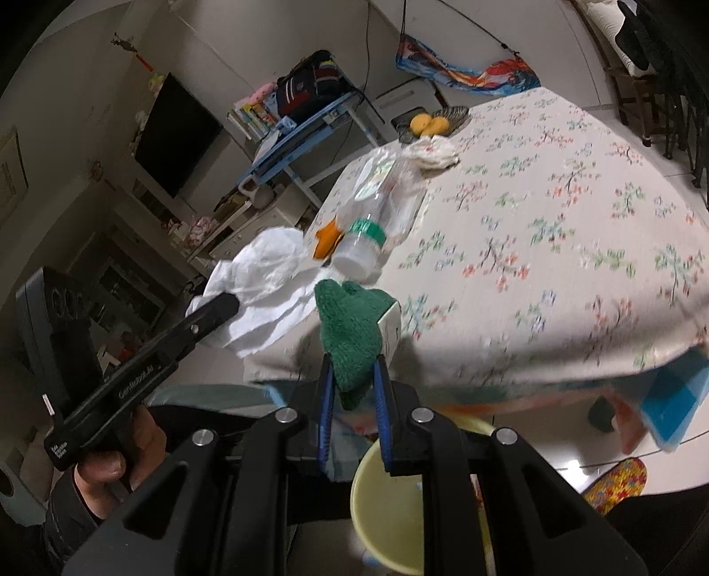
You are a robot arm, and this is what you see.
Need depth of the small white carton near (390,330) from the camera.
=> roughly 13.9 centimetres
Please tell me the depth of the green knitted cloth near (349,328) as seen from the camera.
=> roughly 11.4 centimetres
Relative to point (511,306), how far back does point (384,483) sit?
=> roughly 18.8 centimetres
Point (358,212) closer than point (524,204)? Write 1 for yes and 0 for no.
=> 0
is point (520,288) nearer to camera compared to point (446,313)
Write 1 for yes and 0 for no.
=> 1
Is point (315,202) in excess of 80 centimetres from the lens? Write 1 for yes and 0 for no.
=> 1
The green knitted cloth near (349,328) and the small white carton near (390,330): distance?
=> roughly 3.3 centimetres
